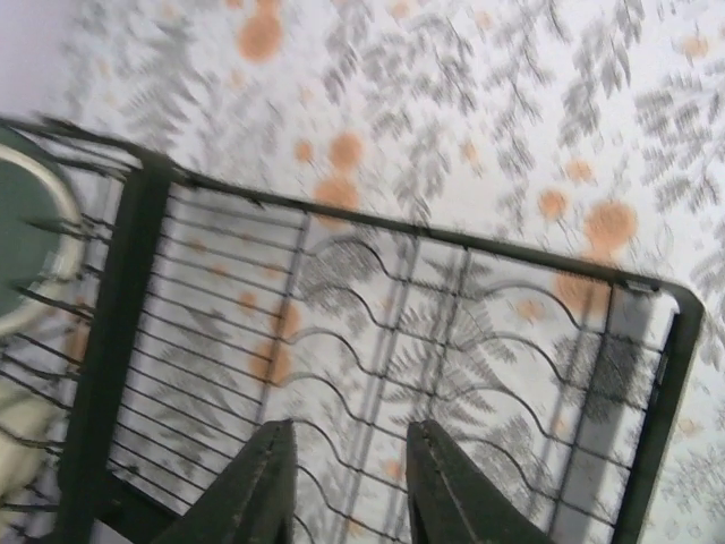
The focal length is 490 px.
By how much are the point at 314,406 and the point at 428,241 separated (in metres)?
0.160

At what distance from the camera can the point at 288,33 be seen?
1.387 feet

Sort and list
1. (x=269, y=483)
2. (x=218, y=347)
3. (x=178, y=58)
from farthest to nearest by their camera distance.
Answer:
(x=178, y=58)
(x=218, y=347)
(x=269, y=483)

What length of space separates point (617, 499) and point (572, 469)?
30mm

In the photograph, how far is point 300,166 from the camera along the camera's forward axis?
41.1cm

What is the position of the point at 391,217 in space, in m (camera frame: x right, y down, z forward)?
(0.022, -0.042, 0.379)

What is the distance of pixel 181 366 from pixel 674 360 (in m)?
0.381

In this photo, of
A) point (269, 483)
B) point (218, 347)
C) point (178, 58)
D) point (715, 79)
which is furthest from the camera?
point (178, 58)

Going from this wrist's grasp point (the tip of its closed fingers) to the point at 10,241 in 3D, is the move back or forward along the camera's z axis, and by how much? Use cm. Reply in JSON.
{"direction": "forward", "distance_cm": 7.7}

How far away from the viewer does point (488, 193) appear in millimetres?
354

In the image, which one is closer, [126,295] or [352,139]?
[126,295]

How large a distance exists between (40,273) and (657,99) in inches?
14.10

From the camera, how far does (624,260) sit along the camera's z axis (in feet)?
1.051

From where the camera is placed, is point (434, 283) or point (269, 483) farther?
point (434, 283)

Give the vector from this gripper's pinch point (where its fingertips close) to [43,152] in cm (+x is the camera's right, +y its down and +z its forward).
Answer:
(-11.7, -7.9, 8.2)

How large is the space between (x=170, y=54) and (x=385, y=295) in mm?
324

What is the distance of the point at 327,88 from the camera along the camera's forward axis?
405 millimetres

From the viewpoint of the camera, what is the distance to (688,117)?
0.312 m

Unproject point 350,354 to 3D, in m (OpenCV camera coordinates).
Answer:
(-0.010, 0.064, 0.386)

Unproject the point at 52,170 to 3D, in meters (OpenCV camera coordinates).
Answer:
(-0.117, -0.038, 0.178)

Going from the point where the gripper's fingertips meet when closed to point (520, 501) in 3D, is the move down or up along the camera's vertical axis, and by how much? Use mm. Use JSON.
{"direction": "down", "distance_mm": 121}

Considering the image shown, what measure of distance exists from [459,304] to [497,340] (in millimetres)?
36

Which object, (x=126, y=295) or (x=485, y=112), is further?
(x=485, y=112)

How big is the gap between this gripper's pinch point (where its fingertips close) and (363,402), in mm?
293

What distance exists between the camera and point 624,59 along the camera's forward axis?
1.070ft

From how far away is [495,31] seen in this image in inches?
14.09

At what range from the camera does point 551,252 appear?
335 mm
